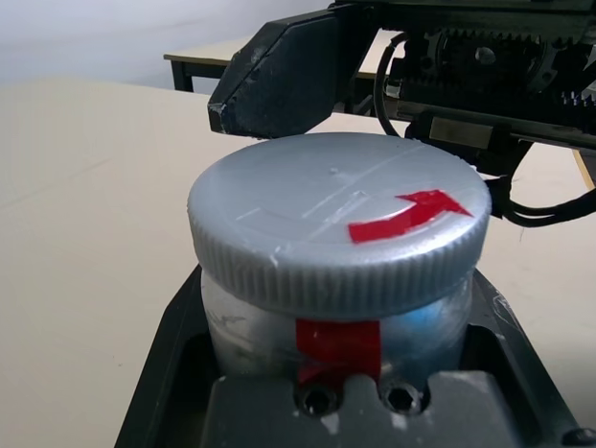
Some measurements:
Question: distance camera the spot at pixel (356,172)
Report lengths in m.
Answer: 0.082

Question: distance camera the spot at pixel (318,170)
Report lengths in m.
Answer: 0.083

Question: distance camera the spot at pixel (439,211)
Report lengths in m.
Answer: 0.068

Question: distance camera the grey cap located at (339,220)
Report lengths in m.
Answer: 0.067

